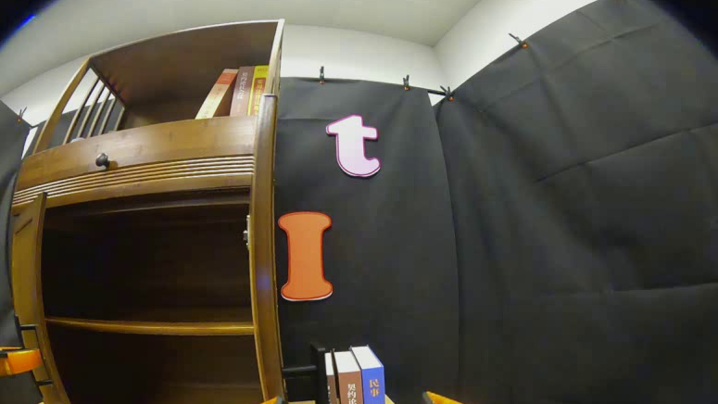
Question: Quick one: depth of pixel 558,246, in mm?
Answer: 657 millimeters.

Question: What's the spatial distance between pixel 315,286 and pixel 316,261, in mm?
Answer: 90 millimeters.

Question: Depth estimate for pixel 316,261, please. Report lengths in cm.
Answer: 90.9 centimeters.

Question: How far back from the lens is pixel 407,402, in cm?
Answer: 79.8 centimeters.

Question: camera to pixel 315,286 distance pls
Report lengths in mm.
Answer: 884 millimeters.

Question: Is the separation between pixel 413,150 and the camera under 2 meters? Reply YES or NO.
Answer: YES.

